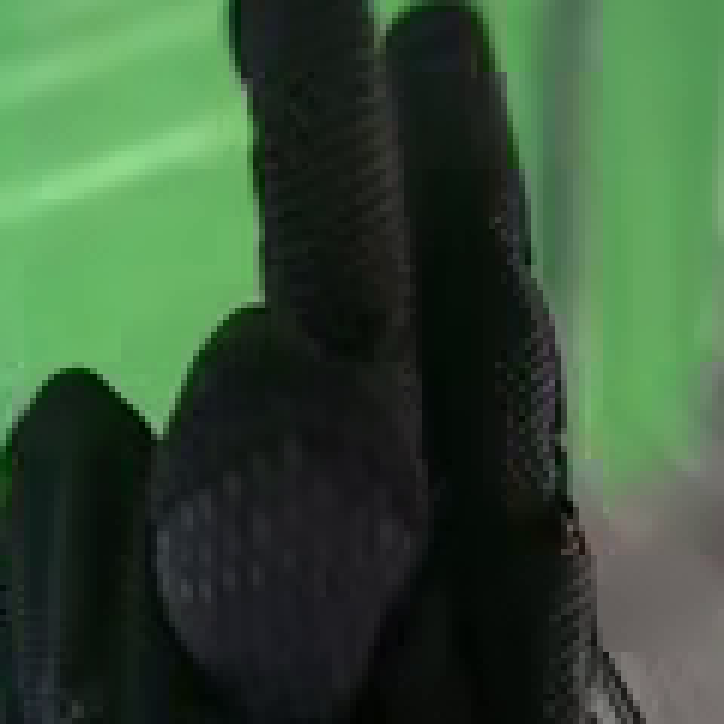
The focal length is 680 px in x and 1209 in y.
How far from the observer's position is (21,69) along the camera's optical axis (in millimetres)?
1079

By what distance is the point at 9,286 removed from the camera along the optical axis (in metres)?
1.174

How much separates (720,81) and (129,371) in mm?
1144

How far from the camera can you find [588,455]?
1.544 m

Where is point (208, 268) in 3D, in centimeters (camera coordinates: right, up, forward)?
(-28.4, 9.5, 124.7)

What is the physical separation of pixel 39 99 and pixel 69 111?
0.156 ft

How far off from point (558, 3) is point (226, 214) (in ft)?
2.007

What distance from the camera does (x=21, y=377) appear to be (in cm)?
122.6

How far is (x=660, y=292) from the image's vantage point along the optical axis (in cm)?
143.8

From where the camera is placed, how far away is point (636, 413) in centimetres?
152.5

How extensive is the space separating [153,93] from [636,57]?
85.1cm

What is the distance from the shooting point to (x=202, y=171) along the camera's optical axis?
1.192 metres

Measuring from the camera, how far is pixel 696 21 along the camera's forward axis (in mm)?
1275

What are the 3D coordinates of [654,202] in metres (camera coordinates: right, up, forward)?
(0.565, 0.172, 1.372)

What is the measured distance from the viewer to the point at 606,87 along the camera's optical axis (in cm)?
128.5

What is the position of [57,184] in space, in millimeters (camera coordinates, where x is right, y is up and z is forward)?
(-520, 170, 1144)

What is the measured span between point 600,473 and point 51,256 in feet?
3.860
